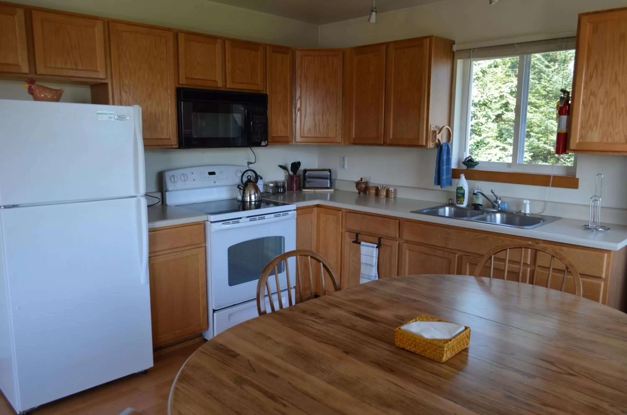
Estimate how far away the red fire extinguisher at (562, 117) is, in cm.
278.1
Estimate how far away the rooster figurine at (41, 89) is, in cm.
231.6
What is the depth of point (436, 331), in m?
1.36
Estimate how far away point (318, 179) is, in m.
4.21
